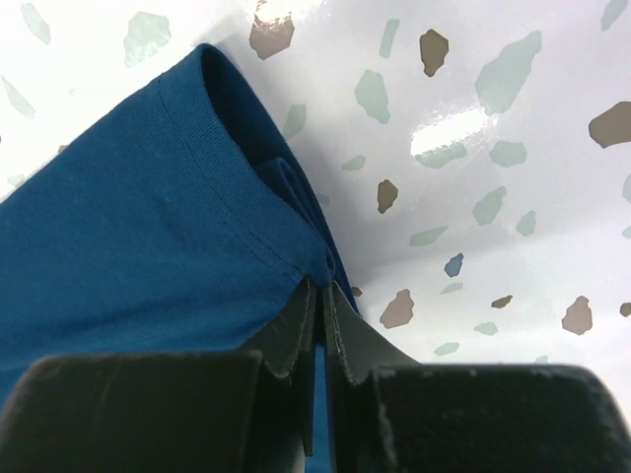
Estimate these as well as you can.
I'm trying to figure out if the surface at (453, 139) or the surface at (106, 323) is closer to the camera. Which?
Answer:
The surface at (453, 139).
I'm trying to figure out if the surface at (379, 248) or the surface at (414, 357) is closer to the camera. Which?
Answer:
The surface at (379, 248).
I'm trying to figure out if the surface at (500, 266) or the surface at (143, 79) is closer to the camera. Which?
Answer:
The surface at (143, 79).
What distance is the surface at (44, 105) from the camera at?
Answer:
13.5 centimeters.
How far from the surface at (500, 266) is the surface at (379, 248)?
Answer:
4.8 centimeters.
